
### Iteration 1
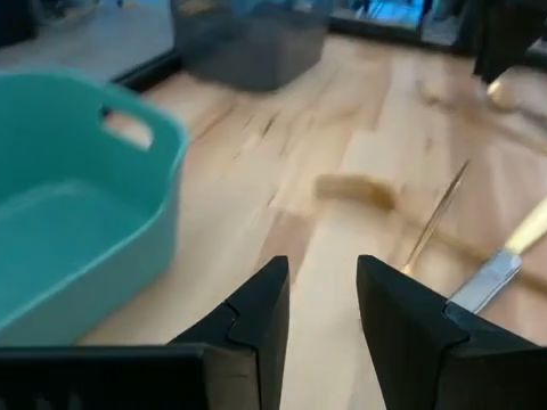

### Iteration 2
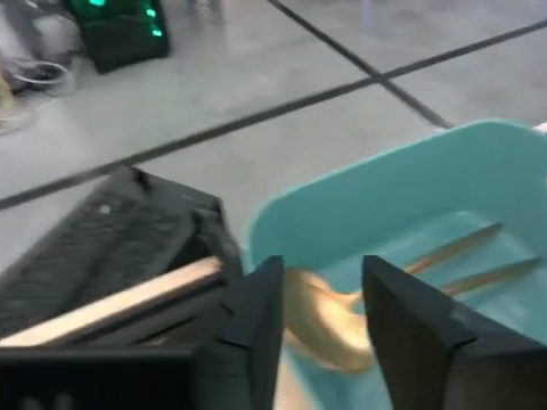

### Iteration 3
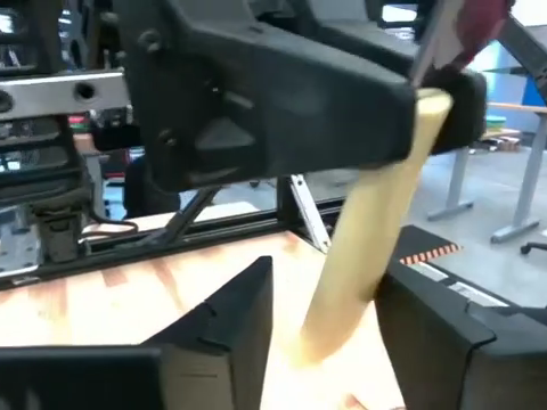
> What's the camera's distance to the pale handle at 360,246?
79 millimeters.
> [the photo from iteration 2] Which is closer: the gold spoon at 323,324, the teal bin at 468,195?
The gold spoon.
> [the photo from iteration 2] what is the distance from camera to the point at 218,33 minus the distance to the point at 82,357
2402 millimeters.
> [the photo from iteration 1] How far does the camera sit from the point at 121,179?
245 millimeters.
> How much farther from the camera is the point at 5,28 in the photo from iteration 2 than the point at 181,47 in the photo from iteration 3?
2208 millimeters.
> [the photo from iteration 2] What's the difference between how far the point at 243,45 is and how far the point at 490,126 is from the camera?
2070 millimeters.
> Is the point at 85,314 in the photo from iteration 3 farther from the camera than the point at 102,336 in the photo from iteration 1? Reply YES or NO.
YES.
